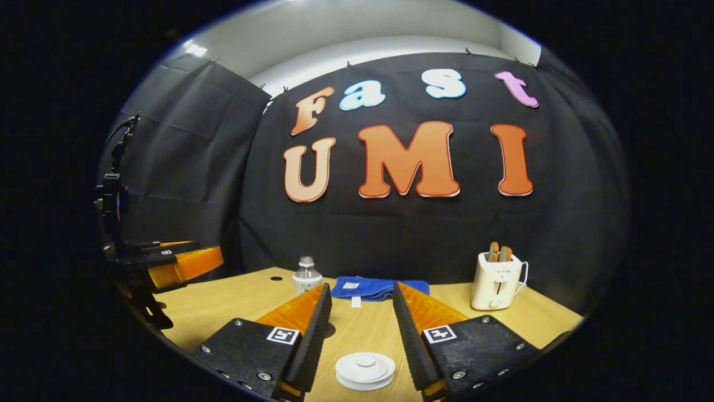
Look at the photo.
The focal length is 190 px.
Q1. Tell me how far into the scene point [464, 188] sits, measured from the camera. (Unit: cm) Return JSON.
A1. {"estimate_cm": 50}

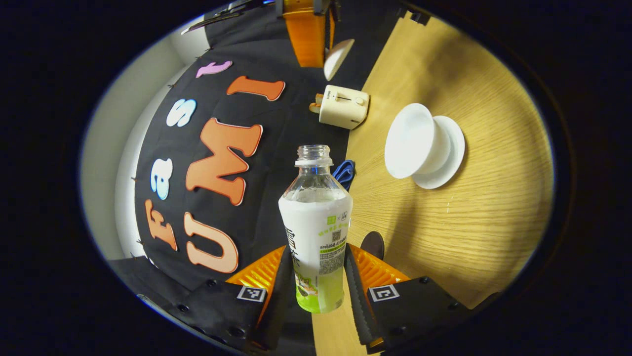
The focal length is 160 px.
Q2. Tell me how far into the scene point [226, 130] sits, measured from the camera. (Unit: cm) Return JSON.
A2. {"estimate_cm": 60}

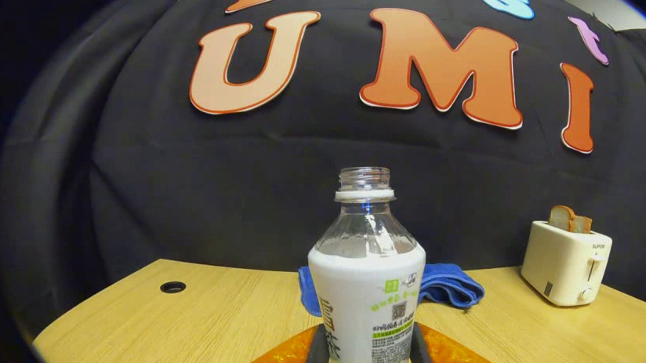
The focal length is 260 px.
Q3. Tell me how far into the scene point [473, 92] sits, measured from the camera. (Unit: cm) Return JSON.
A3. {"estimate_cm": 44}

